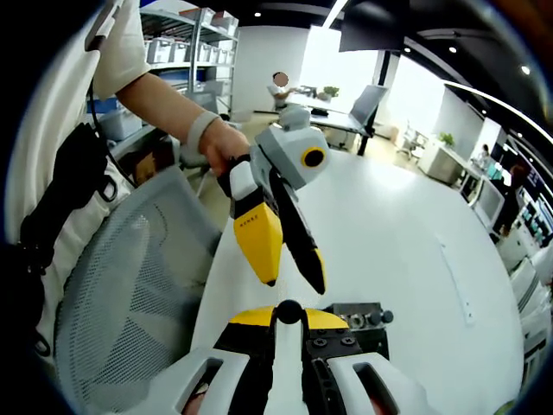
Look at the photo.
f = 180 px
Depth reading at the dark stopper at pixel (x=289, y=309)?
106 mm
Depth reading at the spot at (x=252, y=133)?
2563 mm
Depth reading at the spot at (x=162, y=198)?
230 mm
